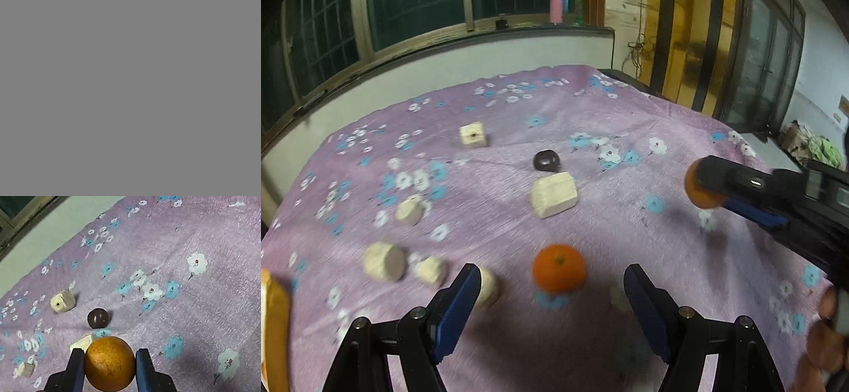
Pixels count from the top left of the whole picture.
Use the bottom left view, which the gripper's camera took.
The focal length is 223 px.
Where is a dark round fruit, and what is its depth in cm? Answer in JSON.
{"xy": [98, 318], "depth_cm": 27.3}
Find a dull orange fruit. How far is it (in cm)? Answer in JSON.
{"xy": [109, 365], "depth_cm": 10.9}
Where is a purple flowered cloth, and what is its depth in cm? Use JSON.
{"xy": [256, 314], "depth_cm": 14.3}
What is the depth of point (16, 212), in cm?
134.4
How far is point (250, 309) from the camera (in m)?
0.149
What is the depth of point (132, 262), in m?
0.315
